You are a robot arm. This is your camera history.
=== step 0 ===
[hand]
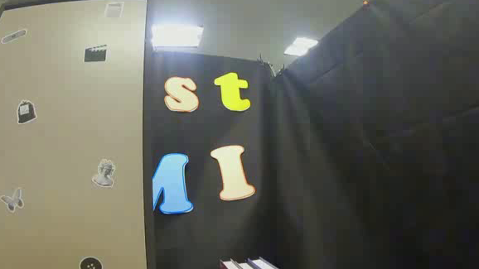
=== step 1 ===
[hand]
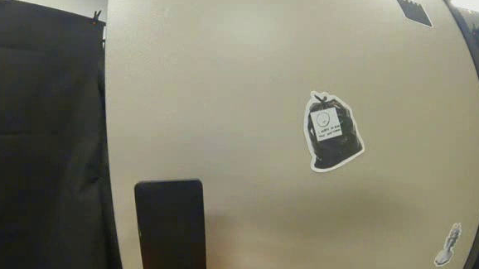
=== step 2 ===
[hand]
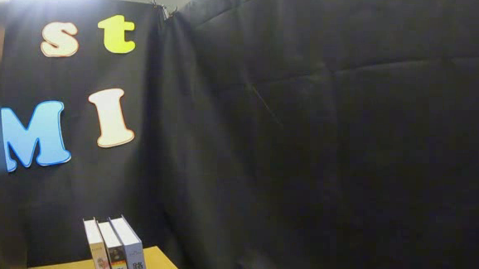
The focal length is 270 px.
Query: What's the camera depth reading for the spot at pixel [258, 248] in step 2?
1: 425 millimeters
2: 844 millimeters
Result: 2: 844 millimeters
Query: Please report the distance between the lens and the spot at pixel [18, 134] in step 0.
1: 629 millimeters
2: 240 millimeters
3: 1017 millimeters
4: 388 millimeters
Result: 4: 388 millimeters
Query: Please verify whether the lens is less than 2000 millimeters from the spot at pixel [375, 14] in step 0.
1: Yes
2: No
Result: 1: Yes
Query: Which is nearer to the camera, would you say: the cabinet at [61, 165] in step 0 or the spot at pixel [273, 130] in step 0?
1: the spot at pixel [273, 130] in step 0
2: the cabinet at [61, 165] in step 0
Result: 2: the cabinet at [61, 165] in step 0
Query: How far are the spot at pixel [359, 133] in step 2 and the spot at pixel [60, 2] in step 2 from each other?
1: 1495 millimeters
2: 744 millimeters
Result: 1: 1495 millimeters
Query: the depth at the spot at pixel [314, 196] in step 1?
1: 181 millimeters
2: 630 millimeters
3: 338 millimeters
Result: 1: 181 millimeters
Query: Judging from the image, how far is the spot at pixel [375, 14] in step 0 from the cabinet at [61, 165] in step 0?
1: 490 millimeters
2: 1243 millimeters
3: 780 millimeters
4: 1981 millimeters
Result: 2: 1243 millimeters
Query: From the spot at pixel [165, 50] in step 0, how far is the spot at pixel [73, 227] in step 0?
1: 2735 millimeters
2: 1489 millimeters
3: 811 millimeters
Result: 2: 1489 millimeters
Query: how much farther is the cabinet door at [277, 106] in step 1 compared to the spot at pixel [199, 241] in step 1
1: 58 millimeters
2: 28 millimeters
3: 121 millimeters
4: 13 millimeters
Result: 1: 58 millimeters
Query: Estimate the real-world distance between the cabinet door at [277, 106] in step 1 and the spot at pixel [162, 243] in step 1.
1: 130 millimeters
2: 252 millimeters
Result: 1: 130 millimeters
